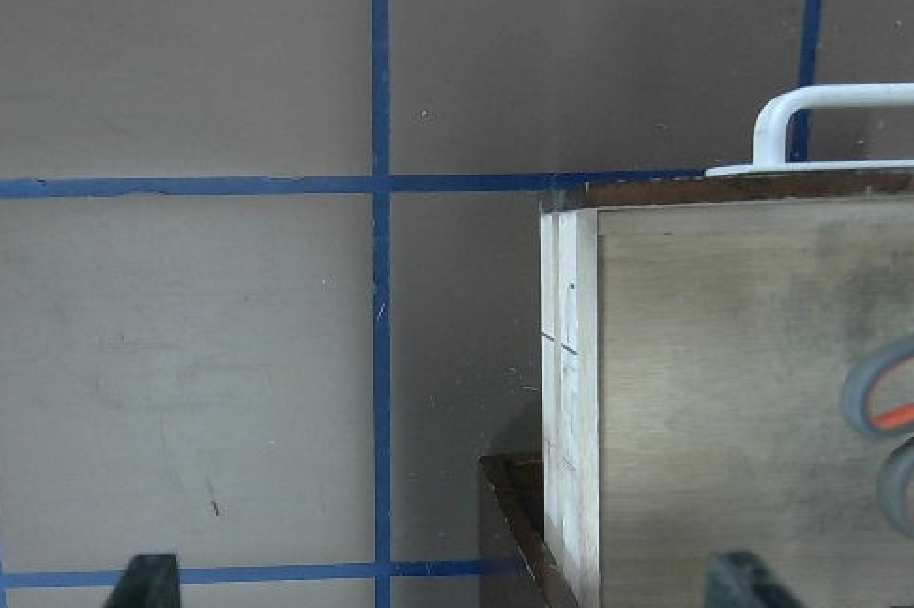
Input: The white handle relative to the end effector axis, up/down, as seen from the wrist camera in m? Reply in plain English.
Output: Approximately 0.089 m up.
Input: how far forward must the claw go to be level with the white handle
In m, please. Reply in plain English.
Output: Around 0.213 m to go.
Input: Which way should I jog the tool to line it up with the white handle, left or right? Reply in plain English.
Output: Pretty sure it's right.
